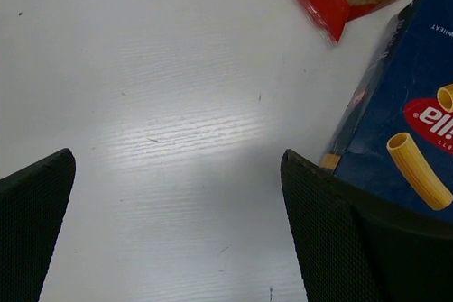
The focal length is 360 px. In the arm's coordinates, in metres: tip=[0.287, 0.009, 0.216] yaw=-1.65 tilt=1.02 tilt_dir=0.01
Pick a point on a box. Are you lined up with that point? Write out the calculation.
Box: at (404, 146)
Spot straight below the gripper: (214, 158)
Gap right in the picture ~ 0.147 m
Gap up in the picture ~ 0.009 m
Picture right, in the arm's axes = (cos(yaw), sin(yaw)) = (cos(-1.65), sin(-1.65)) = (-0.079, -0.997)
Picture up, in the arm's axes = (-sin(yaw), cos(yaw)) = (0.997, -0.079)
Move = gap right * picture right + gap up * picture up = 0.147 * (-0.079, -0.997) + 0.009 * (0.997, -0.079) = (-0.003, -0.147) m
Goal = tip + move = (0.287, 0.009) + (-0.003, -0.147) = (0.284, -0.138) m
Length of the move = sqrt((-0.003)**2 + (-0.147)**2) = 0.147 m
Lined up (within 0.02 m)? 0.147 >= 0.02, so no
